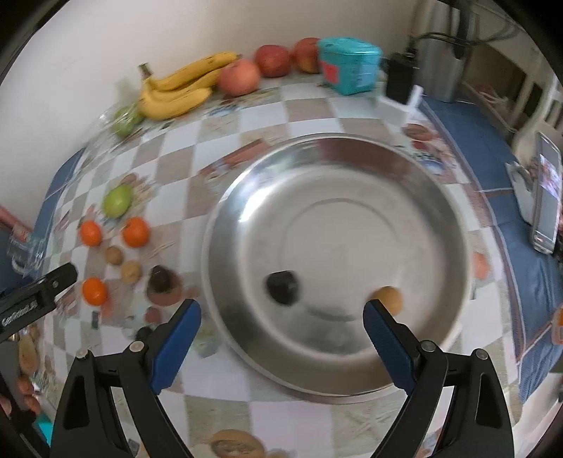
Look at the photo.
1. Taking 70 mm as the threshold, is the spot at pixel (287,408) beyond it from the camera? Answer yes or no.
yes
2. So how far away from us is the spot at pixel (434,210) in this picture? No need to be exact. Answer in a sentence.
Looking through the camera, the spot at pixel (434,210) is about 167 mm away.
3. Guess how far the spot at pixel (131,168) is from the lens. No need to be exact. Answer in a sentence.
The distance from the camera to the spot at pixel (131,168) is 288 mm.
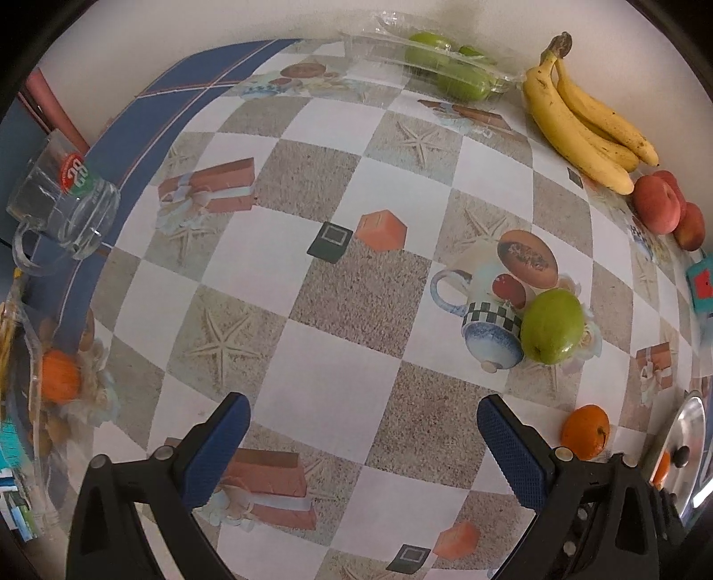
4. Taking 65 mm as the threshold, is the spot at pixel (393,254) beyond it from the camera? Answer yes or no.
yes
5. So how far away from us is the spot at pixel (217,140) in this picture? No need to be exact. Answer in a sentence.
Looking through the camera, the spot at pixel (217,140) is about 176 mm away.
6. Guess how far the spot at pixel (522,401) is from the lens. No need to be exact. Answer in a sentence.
The distance from the camera to the spot at pixel (522,401) is 142 mm.
